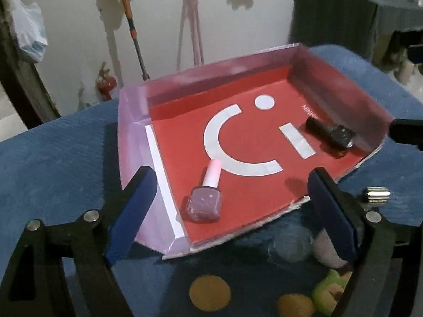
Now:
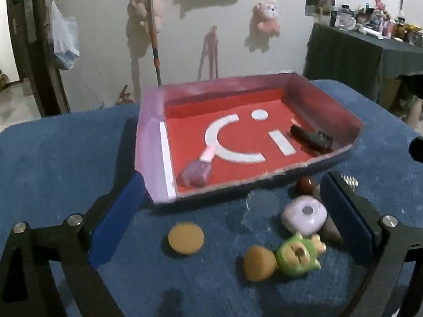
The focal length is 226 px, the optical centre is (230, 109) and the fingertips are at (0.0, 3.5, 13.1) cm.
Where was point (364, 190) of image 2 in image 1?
[394, 197]
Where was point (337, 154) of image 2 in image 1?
[367, 158]
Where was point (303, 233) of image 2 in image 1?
[337, 269]
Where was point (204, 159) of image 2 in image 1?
[210, 181]
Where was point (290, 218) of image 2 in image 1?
[323, 254]
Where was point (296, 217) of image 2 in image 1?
[329, 253]
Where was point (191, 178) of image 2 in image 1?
[199, 213]
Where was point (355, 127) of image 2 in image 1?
[376, 114]
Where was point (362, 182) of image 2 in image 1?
[389, 186]
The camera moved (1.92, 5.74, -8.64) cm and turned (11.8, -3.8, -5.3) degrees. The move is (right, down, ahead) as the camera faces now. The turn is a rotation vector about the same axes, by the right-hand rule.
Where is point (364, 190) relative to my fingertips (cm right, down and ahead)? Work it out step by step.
Same point in image 1: (394, 197)
Lens distortion: too large to triangulate
Depth by eye: about 26.4 cm
Right of the camera: about 19.0 cm
Down from the camera: about 11.6 cm
Offset = (right, down, depth) - fingertips = (19.0, 11.6, 26.4) - (0.0, 3.5, 13.1) = (19.0, 8.1, 13.3) cm
Between the fingers? no
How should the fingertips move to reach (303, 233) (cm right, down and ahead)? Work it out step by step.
Same point in image 1: (337, 269)
Lens distortion: too large to triangulate
Depth by eye: about 20.2 cm
Right of the camera: about 7.7 cm
Down from the camera: about 13.0 cm
Offset = (right, down, depth) - fingertips = (7.7, 13.0, 20.2) - (0.0, 3.5, 13.1) = (7.7, 9.5, 7.1) cm
Between the fingers? no
